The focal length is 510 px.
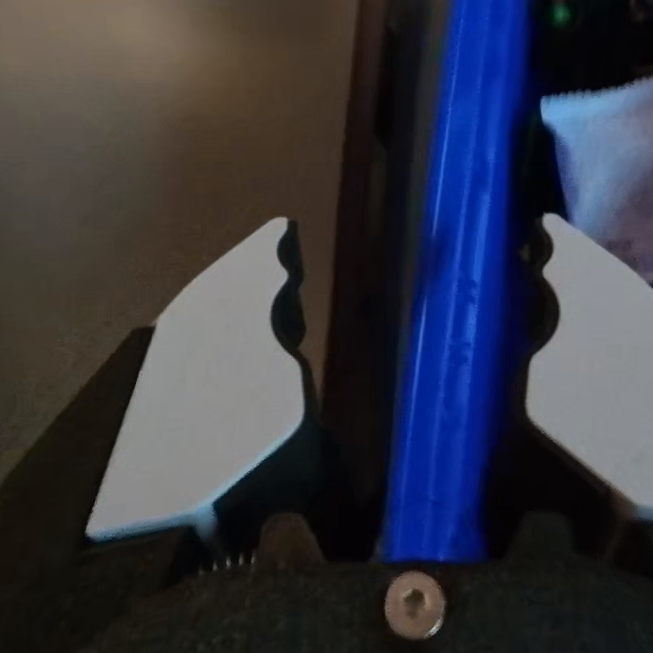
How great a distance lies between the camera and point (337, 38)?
9.72 inches

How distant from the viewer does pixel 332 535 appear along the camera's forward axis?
0.26 m

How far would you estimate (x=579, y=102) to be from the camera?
7.14 inches

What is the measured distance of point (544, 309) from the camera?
0.299ft

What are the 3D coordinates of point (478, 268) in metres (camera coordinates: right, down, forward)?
(0.055, -0.021, 0.169)

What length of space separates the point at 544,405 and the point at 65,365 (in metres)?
0.31

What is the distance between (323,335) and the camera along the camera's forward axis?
243 mm

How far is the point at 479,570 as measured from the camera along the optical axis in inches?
2.18

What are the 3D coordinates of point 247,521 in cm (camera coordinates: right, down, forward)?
(-0.9, 2.4, 7.4)

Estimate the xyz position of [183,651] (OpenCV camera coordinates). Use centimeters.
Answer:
(-1.2, 2.9, 5.5)

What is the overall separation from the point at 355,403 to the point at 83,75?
0.27 meters

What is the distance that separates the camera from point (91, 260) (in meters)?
0.32

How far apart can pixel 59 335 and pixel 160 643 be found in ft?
1.00

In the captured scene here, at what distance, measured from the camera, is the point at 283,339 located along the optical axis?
3.79 inches

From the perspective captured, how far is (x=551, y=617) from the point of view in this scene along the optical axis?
0.05 metres
